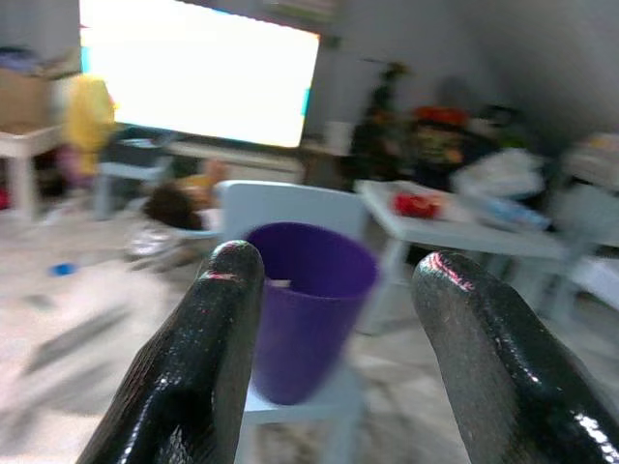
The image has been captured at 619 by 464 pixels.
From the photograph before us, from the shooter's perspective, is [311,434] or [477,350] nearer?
[477,350]

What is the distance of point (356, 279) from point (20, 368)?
939mm

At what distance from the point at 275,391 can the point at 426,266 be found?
780 mm

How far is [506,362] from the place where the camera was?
0.06 m

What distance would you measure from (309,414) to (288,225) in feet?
1.31

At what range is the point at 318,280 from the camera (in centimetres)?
88.2

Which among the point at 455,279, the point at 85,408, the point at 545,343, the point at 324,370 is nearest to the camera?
the point at 545,343

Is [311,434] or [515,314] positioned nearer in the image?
[515,314]

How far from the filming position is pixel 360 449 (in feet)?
3.42

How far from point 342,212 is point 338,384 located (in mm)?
400

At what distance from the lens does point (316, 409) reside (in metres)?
0.83

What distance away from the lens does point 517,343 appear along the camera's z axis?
2.49 inches

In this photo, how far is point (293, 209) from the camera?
92.8 cm

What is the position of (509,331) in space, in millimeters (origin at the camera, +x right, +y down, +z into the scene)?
(33, 17, 66)

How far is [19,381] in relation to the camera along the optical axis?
1.02 metres

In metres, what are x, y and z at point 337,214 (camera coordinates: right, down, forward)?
(0.059, -0.035, 0.966)

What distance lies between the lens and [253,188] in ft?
2.92
